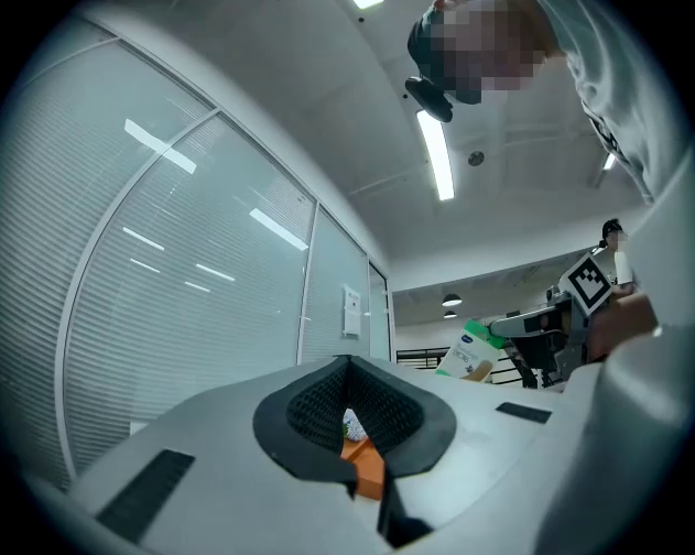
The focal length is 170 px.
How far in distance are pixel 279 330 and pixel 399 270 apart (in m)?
2.912

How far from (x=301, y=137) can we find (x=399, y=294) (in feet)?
10.102

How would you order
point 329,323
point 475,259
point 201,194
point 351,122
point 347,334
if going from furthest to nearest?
point 475,259, point 351,122, point 347,334, point 329,323, point 201,194

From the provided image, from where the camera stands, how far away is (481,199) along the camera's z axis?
2.762 m

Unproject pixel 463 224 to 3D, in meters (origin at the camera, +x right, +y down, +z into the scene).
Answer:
(2.413, -1.118, 2.984)

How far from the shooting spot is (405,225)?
3474 mm

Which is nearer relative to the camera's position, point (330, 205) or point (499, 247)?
point (330, 205)

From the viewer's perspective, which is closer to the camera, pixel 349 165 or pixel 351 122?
pixel 351 122

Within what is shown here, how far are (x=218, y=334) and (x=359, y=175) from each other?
2.784 m

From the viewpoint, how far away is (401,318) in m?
6.038

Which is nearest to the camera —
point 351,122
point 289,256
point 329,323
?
point 289,256

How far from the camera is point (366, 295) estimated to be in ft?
7.010

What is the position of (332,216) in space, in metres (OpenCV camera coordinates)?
(-0.164, -0.653, 1.706)

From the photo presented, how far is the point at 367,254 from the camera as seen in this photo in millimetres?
2397

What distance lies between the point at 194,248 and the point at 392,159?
9.010 ft

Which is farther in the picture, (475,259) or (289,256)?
(475,259)

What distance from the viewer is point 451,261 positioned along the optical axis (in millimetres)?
2898

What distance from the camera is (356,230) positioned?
2.253 metres

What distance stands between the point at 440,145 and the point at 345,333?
7.056ft

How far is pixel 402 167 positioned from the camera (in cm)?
234.5

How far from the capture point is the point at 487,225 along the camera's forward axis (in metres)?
2.691

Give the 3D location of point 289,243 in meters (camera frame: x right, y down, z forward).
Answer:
(-0.412, -0.238, 1.125)

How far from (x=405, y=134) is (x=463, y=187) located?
1585 millimetres
